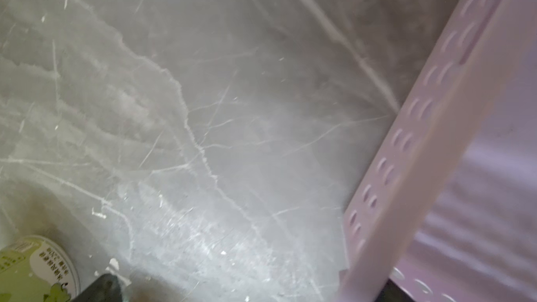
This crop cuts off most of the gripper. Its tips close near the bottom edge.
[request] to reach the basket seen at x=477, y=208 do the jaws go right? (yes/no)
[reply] Yes.
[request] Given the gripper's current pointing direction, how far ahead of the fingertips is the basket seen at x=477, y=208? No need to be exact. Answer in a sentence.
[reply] Projected onto the approach axis, the distance from the fingertips to the basket seen at x=477, y=208 comes to 0.05 metres.
